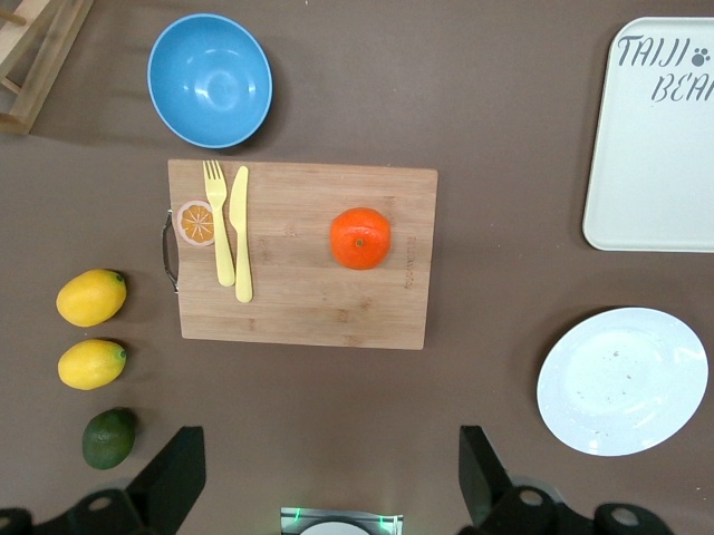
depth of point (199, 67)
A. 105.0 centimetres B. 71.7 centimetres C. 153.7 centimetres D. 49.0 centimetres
D
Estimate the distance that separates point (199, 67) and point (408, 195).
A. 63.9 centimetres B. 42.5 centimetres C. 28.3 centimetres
C
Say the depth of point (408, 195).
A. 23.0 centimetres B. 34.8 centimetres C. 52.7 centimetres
C
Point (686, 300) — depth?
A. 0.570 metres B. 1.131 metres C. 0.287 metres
A
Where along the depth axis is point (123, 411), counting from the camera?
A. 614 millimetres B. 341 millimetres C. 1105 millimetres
A
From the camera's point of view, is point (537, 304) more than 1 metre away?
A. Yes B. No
B
